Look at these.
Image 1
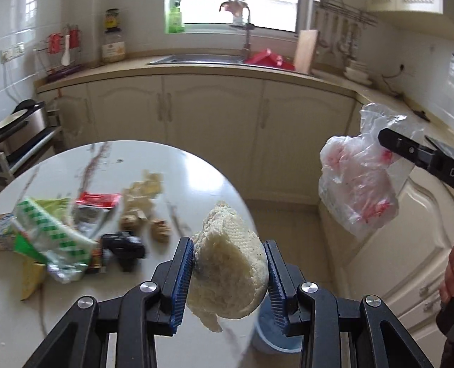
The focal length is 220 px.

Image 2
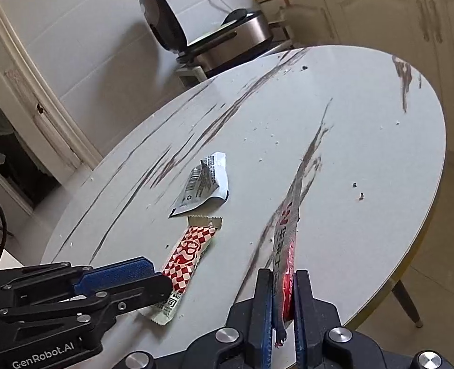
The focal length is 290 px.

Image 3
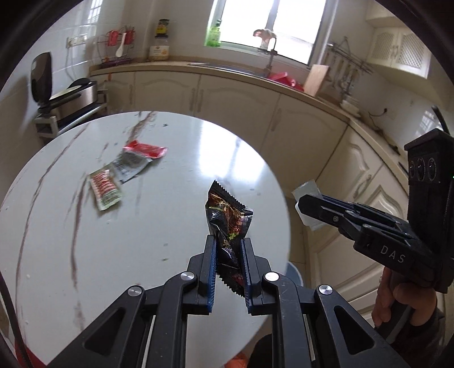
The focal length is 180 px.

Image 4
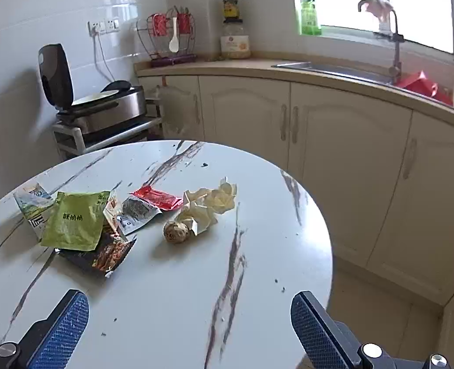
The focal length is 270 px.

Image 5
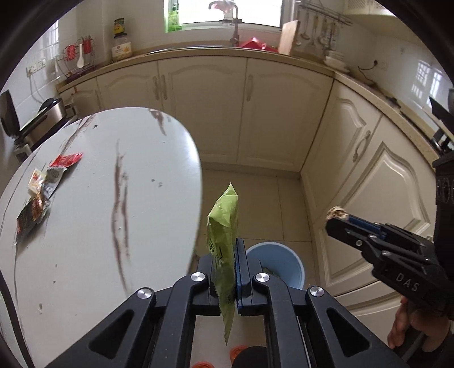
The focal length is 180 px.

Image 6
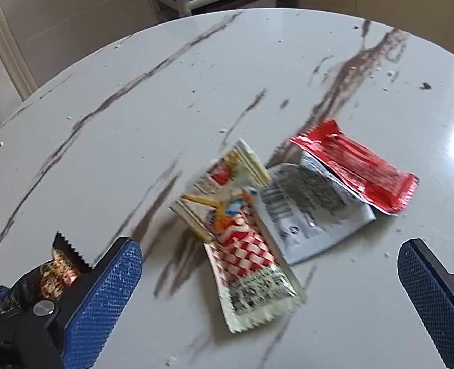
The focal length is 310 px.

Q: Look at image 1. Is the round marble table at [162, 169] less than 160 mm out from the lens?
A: no
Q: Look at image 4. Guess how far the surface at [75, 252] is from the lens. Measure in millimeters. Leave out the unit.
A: 252
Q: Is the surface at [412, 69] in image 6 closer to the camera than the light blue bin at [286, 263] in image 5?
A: yes
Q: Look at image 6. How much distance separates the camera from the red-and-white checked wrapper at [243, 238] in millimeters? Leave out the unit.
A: 165
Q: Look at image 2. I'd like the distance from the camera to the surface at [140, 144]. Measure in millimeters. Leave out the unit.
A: 473
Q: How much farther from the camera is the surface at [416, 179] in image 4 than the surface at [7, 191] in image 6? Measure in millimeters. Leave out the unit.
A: 503
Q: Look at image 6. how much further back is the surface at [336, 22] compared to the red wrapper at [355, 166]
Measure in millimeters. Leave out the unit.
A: 124
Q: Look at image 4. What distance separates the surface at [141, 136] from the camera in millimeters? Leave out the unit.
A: 1139
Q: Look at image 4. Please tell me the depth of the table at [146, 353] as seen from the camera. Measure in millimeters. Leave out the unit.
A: 168
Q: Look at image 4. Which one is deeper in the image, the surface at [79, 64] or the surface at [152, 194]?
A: surface at [79, 64]
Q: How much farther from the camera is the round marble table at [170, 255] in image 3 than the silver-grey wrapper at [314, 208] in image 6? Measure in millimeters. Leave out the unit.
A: 36
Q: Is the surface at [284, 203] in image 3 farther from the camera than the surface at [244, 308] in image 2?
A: yes
